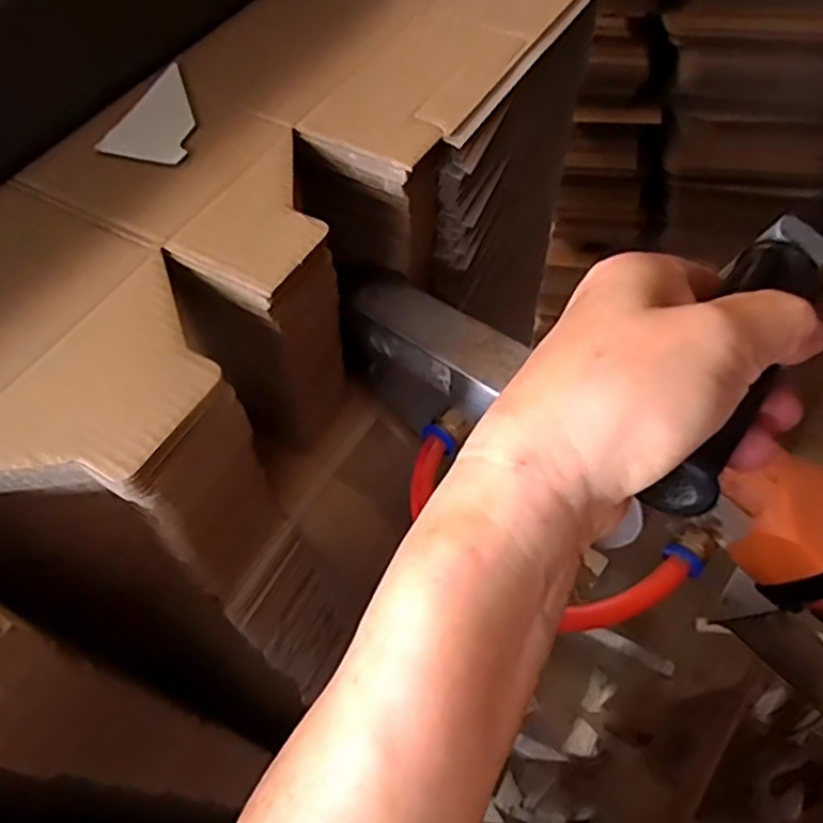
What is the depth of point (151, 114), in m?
0.299
